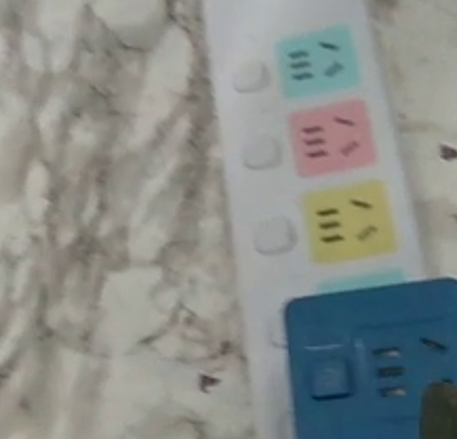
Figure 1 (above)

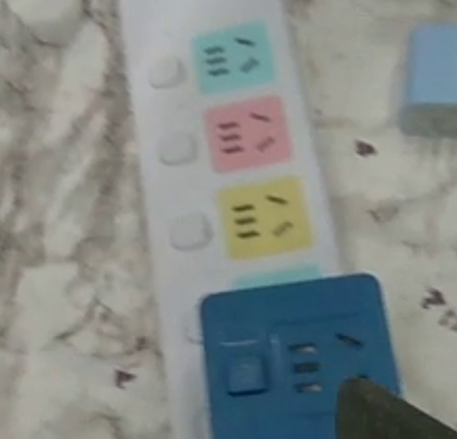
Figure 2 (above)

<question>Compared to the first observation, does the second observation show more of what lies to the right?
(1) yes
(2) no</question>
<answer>1</answer>
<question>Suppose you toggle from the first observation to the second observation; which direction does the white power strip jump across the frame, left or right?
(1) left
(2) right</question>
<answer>1</answer>
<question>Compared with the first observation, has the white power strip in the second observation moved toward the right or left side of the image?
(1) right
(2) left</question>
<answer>2</answer>
